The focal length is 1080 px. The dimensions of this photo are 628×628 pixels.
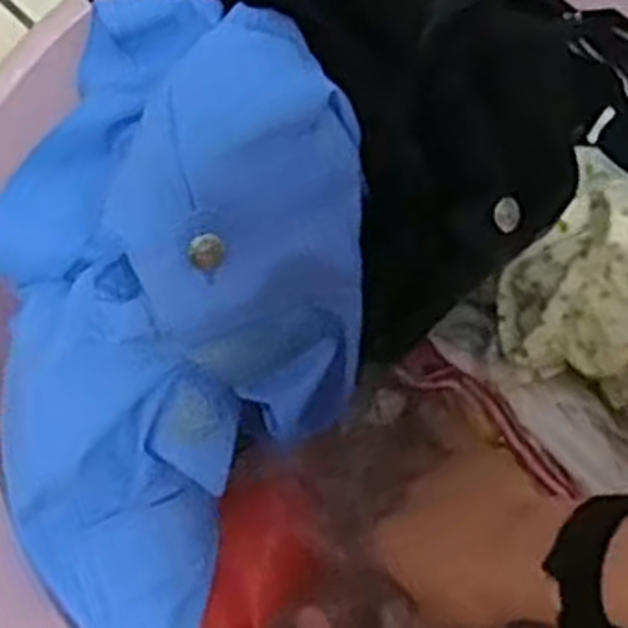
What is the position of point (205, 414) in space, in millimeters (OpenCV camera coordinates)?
(-48, 44, 492)

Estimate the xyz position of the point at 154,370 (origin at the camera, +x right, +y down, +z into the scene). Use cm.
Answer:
(-6.9, 2.3, 47.5)

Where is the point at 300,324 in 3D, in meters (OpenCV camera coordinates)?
(-0.006, 0.004, 0.469)

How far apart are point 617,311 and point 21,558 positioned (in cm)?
29.8

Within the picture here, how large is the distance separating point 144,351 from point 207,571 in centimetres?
12.8

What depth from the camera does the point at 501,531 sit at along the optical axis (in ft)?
1.581

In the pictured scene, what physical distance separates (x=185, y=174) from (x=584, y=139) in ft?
0.765

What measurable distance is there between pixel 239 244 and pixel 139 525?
161 mm

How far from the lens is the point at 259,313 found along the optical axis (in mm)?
455

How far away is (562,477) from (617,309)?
97 millimetres

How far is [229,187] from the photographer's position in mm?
433

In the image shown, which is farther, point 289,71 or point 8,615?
point 8,615

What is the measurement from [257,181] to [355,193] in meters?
0.053

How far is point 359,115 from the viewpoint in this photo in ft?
1.539

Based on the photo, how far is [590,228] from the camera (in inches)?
20.35

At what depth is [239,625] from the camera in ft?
1.826

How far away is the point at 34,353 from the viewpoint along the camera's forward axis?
48.2 cm

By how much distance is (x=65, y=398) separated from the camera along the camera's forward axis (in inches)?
18.69

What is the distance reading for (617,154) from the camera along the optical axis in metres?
0.560
